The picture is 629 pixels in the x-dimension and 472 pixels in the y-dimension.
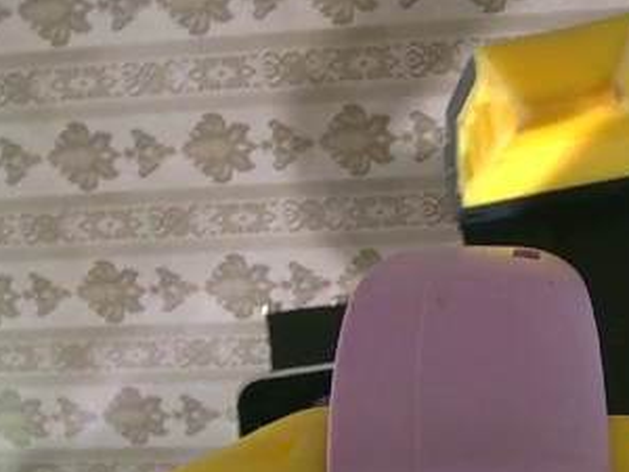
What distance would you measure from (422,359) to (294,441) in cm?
1.6

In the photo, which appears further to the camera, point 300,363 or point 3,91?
point 3,91

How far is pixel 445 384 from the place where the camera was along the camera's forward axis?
8.3 cm

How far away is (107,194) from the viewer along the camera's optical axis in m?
0.849

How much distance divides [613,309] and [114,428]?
32.60 inches

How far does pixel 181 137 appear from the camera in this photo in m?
0.808

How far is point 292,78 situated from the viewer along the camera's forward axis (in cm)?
76.0

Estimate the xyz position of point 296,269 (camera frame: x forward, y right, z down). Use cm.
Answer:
(82.6, -1.5, 3.2)

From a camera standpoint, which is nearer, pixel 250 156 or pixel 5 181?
pixel 250 156

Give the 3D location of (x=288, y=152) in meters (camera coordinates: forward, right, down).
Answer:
(0.786, -0.023, -0.080)

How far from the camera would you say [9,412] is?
97.1 cm

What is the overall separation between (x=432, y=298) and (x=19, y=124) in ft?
2.690

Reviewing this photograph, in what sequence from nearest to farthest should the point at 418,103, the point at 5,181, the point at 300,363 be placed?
the point at 300,363 < the point at 418,103 < the point at 5,181

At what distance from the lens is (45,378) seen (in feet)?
3.098

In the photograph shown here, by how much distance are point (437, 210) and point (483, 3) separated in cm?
19.8

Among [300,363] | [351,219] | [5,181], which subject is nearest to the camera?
[300,363]

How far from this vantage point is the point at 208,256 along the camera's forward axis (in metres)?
0.846

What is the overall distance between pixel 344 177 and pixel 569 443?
0.704m

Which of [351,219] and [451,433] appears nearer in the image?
[451,433]

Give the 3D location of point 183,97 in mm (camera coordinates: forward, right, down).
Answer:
(794, -121, -131)

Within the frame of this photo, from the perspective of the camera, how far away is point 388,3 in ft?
2.335

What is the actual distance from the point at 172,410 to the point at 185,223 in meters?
0.210

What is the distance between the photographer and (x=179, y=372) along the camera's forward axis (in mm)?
901
